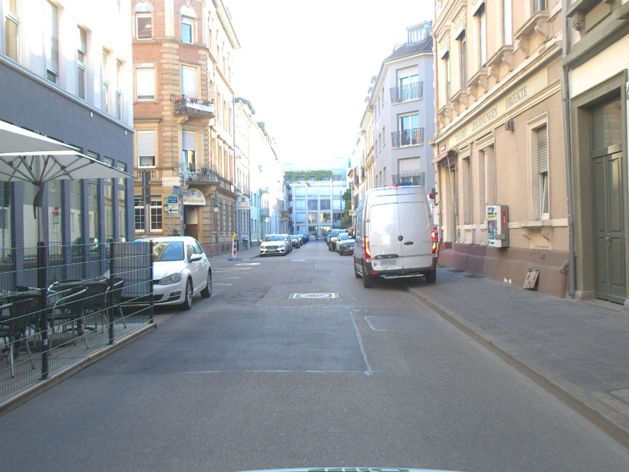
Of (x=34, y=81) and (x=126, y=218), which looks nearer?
(x=34, y=81)

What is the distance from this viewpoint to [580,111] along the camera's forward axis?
1149cm

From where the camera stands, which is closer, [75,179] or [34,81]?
[75,179]

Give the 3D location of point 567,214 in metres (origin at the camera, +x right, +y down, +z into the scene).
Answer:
(4.97, -0.40, 12.40)

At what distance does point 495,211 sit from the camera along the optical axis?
16322 millimetres

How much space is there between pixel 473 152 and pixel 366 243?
523cm

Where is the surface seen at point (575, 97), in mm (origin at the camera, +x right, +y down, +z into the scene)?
(4779, -2412, 11531)

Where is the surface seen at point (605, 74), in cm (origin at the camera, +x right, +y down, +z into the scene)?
(484, -257, 1046)

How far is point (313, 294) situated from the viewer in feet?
51.4

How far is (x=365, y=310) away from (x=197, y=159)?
30033mm

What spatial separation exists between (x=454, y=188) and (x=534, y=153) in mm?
9839

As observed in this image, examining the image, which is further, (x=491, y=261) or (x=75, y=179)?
(x=491, y=261)

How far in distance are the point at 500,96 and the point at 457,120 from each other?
4.43m

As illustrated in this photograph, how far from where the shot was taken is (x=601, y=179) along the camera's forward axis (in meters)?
11.3

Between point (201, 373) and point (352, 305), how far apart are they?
6720 mm

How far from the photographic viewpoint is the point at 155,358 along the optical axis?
304 inches

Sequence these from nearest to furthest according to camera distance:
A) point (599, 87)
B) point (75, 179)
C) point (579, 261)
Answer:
point (75, 179)
point (599, 87)
point (579, 261)

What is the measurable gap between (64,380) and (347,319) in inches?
216

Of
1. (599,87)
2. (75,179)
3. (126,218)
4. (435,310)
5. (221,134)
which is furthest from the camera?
(221,134)

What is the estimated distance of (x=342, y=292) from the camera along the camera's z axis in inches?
633

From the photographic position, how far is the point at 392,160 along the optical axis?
4043 cm

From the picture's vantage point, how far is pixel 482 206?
19.3 m

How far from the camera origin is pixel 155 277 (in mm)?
10425
